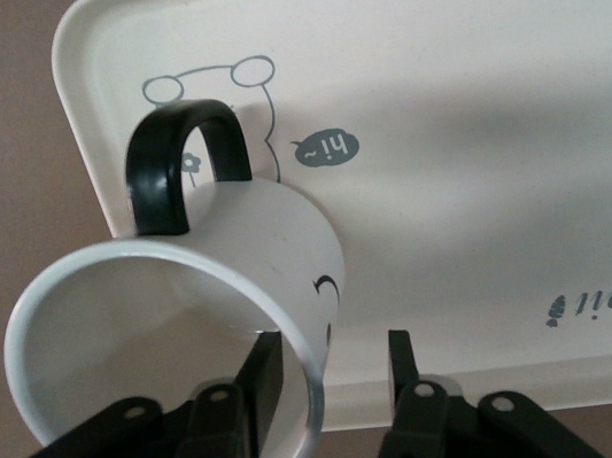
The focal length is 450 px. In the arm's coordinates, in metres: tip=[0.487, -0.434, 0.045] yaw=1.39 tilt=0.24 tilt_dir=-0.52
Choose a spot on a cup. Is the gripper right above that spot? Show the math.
Cup: pixel (268, 240)
Spot straight below the gripper: (335, 355)
Gap right in the picture ≈ -0.018 m
Gap up in the picture ≈ 0.051 m
Picture right, in the arm's axes = (cos(yaw), sin(yaw)) = (cos(1.39), sin(1.39)) = (0.180, 0.984)
Picture up, in the arm's axes = (-sin(yaw), cos(yaw)) = (-0.984, 0.180)
Move = gap right × picture right + gap up × picture up = -0.018 × (0.180, 0.984) + 0.051 × (-0.984, 0.180) = (-0.053, -0.009) m
New position = tip + move = (0.487, -0.434) + (-0.053, -0.009) = (0.434, -0.443) m
Distance to move = √((-0.053)² + (-0.009)²) = 0.054 m
Lined up (within 0.02 m)? 0.054 ≥ 0.02, so no
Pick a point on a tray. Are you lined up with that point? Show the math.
Tray: pixel (509, 137)
Spot straight below the gripper: (335, 355)
Gap right in the picture ≈ 0.070 m
Gap up in the picture ≈ 0.071 m
Picture right, in the arm's axes = (cos(yaw), sin(yaw)) = (cos(1.39), sin(1.39)) = (0.180, 0.984)
Picture up, in the arm's axes = (-sin(yaw), cos(yaw)) = (-0.984, 0.180)
Move = gap right × picture right + gap up × picture up = 0.070 × (0.180, 0.984) + 0.071 × (-0.984, 0.180) = (-0.057, 0.082) m
New position = tip + move = (0.487, -0.434) + (-0.057, 0.082) = (0.430, -0.352) m
Distance to move = √((-0.057)² + 0.082²) = 0.100 m
Lined up (within 0.02 m)? 0.100 ≥ 0.02, so no
